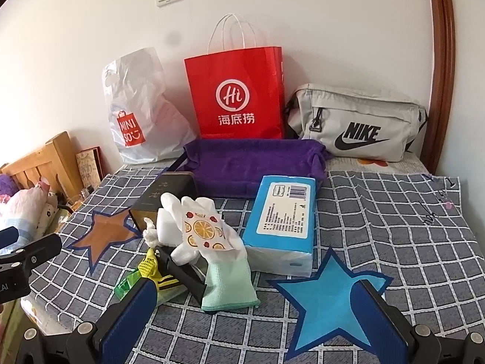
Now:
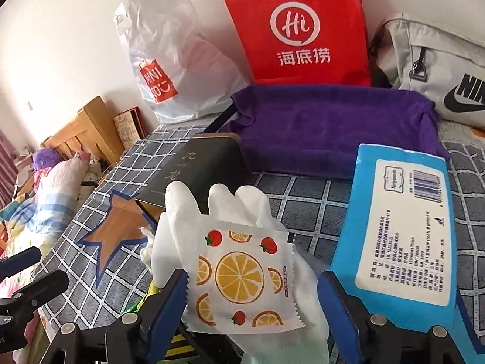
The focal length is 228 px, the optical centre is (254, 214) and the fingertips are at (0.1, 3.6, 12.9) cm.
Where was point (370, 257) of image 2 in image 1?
[263, 222]
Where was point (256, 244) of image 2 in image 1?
[208, 218]
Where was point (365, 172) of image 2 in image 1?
[264, 189]
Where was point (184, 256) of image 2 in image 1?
[178, 222]
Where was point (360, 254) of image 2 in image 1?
[258, 221]
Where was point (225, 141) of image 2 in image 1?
[185, 176]
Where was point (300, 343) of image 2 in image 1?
[235, 260]
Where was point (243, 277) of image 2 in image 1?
[205, 229]
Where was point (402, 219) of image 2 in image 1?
[281, 206]
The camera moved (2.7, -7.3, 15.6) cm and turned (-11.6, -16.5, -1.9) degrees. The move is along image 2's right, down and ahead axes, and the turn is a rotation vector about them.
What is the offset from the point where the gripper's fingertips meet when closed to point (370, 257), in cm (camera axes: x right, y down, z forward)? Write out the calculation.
In image 1: (263, 222)
Lens distortion: significant, but it mostly cancels in the depth
Corrected for the turn = (263, 222) rotated by (11.6, 16.5, 1.9) degrees = (333, 176)
Shift in y = 176 - 257 = -81 px
Pixels from centre = 176 - 214 = -38 px
Depth = (focal length * move down - pixels from centre * move ahead) / shift = (228 * (-7.3) - (-38) * 15.6) / (-81) = (-1664.4 - (-592.8)) / (-81) = -1071.6 / (-81) = 13.2 cm
Right of the camera ≈ 7.5 cm
Down from the camera ≈ 2.8 cm
From the fingertips = (right, down, depth) - fingertips = (7.5, 2.8, 13.2) - (0.1, 3.6, 12.9) = (7.4, -0.8, 0.3) cm
Is that point where the fingertips would close? no
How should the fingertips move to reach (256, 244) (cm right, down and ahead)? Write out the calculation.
In image 1: (208, 218)
Lens distortion: small
Corrected for the turn = (208, 218) rotated by (11.6, 16.5, 1.9) degrees = (275, 171)
Shift in y = 171 - 244 = -73 px
Pixels from centre = 171 - 214 = -43 px
Depth = (focal length * move down - pixels from centre * move ahead) / shift = (228 * (-7.3) - (-43) * 15.6) / (-73) = (-1664.4 - (-670.8)) / (-73) = -993.6 / (-73) = 13.6 cm
Right of the camera = (x - centre x) * depth / focal length = (256 - 254) * 13.6 / 228 = 0.1 cm
Down from the camera = (y - centre y) * depth / focal length = (244 - 214) * 13.6 / 228 = 1.8 cm
From the fingertips = (right, down, depth) - fingertips = (0.1, 1.8, 13.6) - (0.1, 3.6, 12.9) = (0.0, -1.8, 0.7) cm
Is that point where the fingertips would close? maybe
